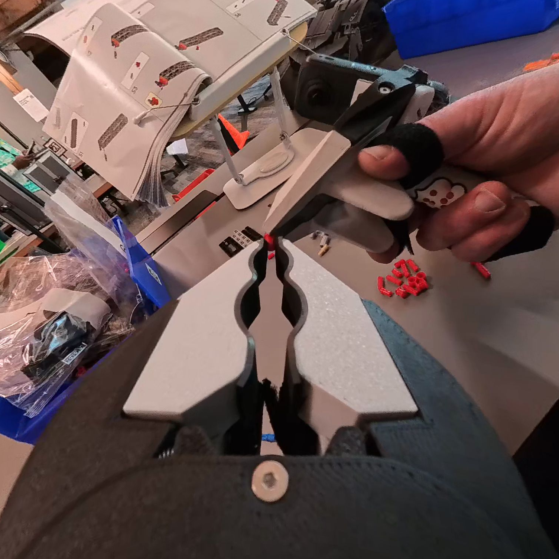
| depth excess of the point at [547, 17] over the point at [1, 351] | 5 in |
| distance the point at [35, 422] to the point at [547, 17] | 33 in |
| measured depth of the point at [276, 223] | 6 in |
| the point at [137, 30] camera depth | 16 in |
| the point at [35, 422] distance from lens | 13 in |
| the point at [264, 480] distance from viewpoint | 2 in |
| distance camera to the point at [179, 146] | 154 in |
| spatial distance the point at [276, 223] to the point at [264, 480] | 5 in |
